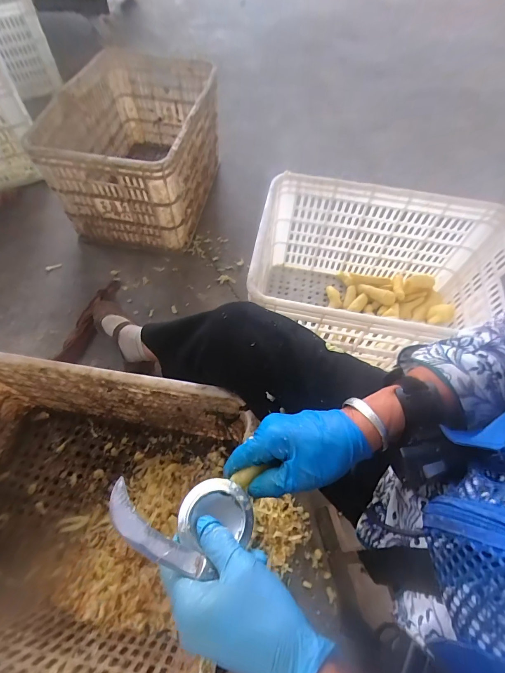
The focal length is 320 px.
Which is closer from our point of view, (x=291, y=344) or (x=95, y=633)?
(x=291, y=344)

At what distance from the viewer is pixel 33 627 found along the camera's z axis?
1.527 feet

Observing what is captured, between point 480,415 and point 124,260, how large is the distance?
912mm

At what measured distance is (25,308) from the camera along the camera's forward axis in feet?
2.80

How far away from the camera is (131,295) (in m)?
0.86

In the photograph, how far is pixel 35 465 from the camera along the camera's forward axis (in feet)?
2.15

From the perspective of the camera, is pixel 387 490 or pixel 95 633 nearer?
pixel 387 490

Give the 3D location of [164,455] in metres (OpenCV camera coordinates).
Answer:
(-0.185, 0.249, 0.675)

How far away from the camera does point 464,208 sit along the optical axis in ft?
2.31

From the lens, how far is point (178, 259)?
3.044 feet

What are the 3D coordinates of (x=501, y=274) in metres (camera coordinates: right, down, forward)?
(0.531, -0.132, 0.685)

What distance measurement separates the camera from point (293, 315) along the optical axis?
0.56 meters

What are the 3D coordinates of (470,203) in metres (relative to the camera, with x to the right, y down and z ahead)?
(0.472, -0.289, 0.697)

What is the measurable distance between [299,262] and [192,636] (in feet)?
2.71

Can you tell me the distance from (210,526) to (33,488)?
1.822ft

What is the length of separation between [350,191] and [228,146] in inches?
29.04

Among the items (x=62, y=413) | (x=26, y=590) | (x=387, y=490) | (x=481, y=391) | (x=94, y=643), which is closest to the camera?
(x=481, y=391)

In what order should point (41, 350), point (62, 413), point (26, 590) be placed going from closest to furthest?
point (26, 590) < point (62, 413) < point (41, 350)

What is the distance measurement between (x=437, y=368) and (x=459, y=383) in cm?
2.2

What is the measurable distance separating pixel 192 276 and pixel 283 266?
0.26 metres

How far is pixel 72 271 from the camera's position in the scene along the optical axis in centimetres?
89.5

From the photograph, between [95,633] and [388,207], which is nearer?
[95,633]

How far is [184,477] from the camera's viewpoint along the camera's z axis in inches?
25.42
